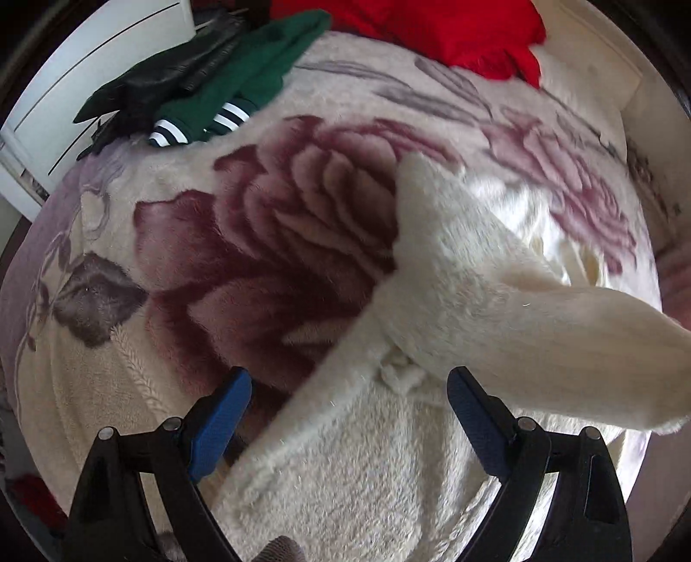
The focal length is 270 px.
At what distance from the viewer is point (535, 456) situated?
1.93 inches

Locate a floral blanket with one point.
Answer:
(258,241)

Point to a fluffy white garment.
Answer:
(454, 302)

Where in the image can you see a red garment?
(432, 30)

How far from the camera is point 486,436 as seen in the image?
0.07 metres

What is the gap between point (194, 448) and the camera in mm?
57
